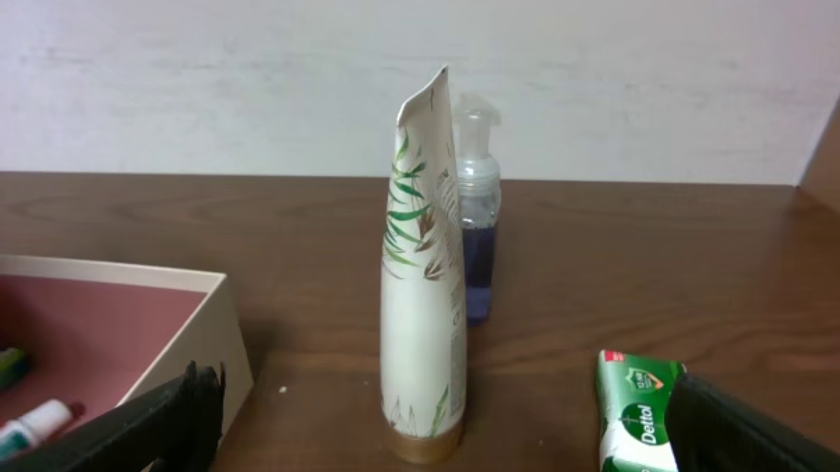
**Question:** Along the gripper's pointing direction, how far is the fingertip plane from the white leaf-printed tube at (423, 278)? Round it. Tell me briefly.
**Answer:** About 10 centimeters, forward only.

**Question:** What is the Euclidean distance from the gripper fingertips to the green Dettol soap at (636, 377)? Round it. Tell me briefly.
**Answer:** 24 centimeters.

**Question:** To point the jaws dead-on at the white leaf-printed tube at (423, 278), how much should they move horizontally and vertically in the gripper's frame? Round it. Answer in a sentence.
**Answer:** Go 1 centimeter left and 3 centimeters down.

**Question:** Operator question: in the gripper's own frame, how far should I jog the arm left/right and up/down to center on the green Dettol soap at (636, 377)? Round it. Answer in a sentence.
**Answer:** Move 12 centimeters right and 13 centimeters down.

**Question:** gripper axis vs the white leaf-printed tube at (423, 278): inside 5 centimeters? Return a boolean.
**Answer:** true

